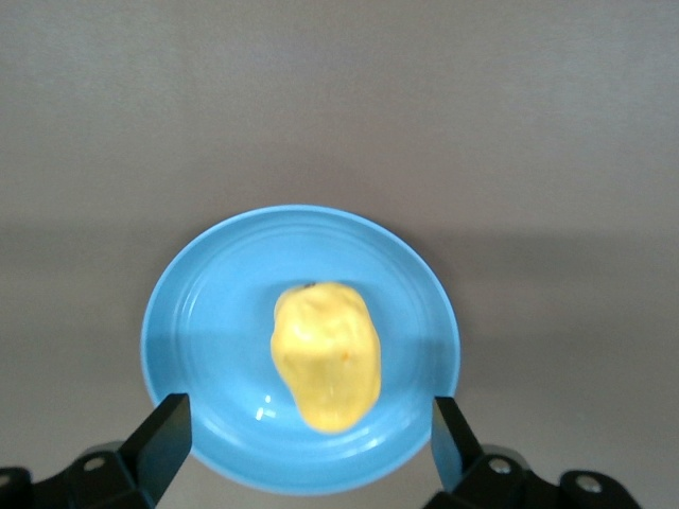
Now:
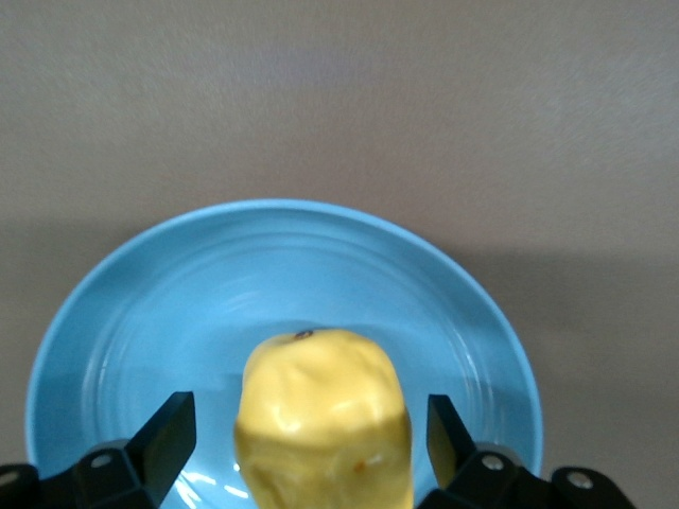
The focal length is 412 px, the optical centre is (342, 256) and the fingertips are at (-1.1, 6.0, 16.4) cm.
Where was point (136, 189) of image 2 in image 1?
[198, 198]
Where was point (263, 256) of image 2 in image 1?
[281, 239]
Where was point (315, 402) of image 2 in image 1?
[318, 321]
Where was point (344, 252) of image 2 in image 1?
[332, 235]
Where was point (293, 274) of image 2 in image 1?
[300, 249]
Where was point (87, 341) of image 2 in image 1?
[173, 299]
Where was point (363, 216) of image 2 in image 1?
[343, 213]
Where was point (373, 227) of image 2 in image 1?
[350, 219]
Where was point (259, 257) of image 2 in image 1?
[278, 240]
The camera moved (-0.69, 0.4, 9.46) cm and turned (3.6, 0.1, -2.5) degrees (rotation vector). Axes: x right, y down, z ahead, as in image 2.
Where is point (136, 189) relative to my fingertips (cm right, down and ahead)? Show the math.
Match in image 1: (198, 198)
Lens distortion: small
Without the rotation = (198, 198) rotated by (-3.6, -0.1, 2.5) degrees = (200, 218)
Parallax in x = 200 - 136 = 64 px
Pixels from centre = 200 - 342 = -142 px
Depth = (focal length × move right - pixels from centre × move ahead) / parallax = (412 × (-0.69) - (-142) × 9.46) / 64 = (-284.28 - (-1343.32)) / 64 = 1059.04 / 64 = 16.5 cm
Right of the camera = (x - centre x) × depth / focal length = (136 - 342) × 16.5 / 412 = -8.2 cm
Down from the camera = (y - centre y) × depth / focal length = (189 - 256) × 16.5 / 412 = -2.7 cm
From the fingertips = (right, down, depth) - fingertips = (-8.2, -2.7, 16.5) - (-1.1, 6.0, 16.4) = (-7.1, -8.7, 0.1) cm
Is that point where the fingertips would close? no
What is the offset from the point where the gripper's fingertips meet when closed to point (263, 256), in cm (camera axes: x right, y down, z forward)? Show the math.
Match in image 1: (281, 239)
Lens distortion: small
Without the rotation = (281, 239) rotated by (-3.6, -0.1, 2.5) degrees = (281, 262)
Parallax in x = 281 - 263 = 18 px
Pixels from centre = 281 - 342 = -61 px
Depth = (focal length × move right - pixels from centre × move ahead) / parallax = (412 × (-0.69) - (-61) × 9.46) / 18 = (-284.28 - (-577.06)) / 18 = 292.78 / 18 = 16.3 cm
Right of the camera = (x - centre x) × depth / focal length = (263 - 342) × 16.3 / 412 = -3.1 cm
Down from the camera = (y - centre y) × depth / focal length = (256 - 256) × 16.3 / 412 = 0.0 cm
From the fingertips = (right, down, depth) - fingertips = (-3.1, 0.0, 16.3) - (-1.1, 6.0, 16.4) = (-2.0, -6.0, -0.1) cm
Is that point where the fingertips would close? no
